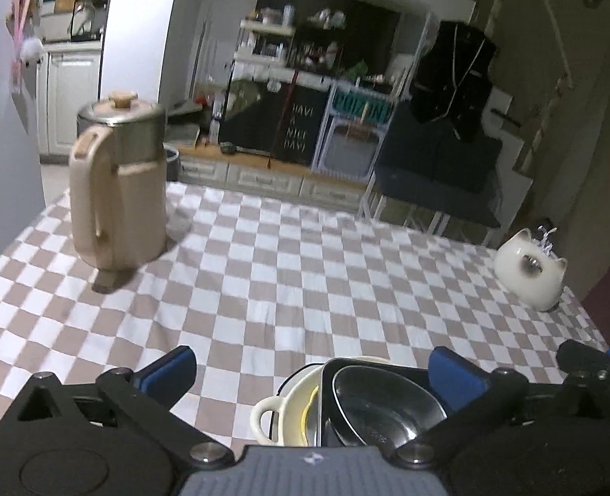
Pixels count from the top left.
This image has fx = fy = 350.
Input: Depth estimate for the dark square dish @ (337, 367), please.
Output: 11.2 in
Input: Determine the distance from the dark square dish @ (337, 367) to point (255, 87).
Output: 77.9 in
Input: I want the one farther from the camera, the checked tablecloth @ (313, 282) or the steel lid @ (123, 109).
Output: the checked tablecloth
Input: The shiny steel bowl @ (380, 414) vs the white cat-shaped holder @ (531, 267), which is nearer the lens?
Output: the shiny steel bowl
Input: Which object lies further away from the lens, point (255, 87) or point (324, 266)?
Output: point (255, 87)
